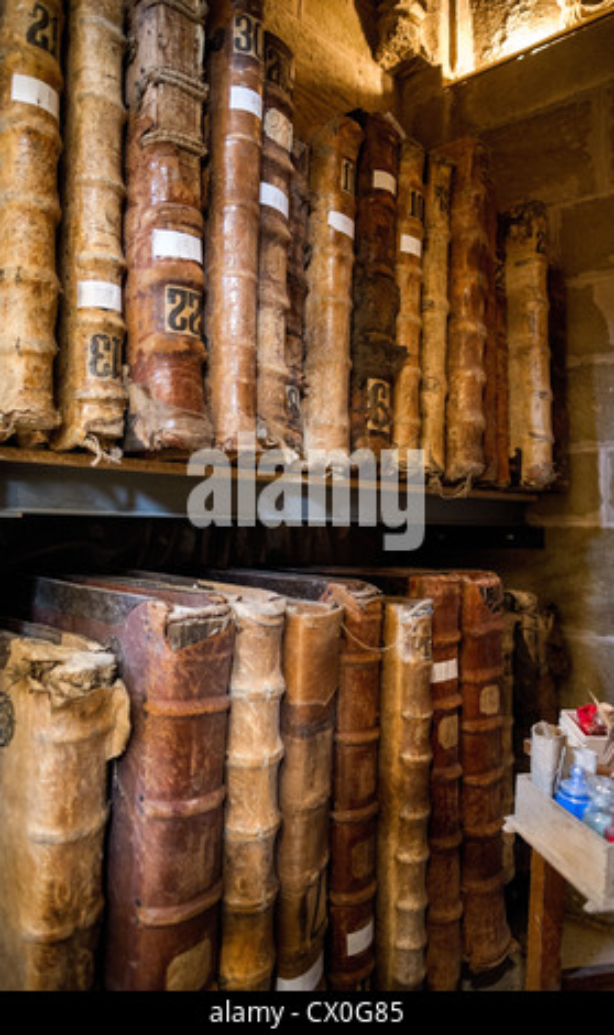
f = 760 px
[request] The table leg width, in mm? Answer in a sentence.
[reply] I'd put it at 38 millimeters.
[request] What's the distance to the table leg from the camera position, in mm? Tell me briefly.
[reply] About 876 millimeters.
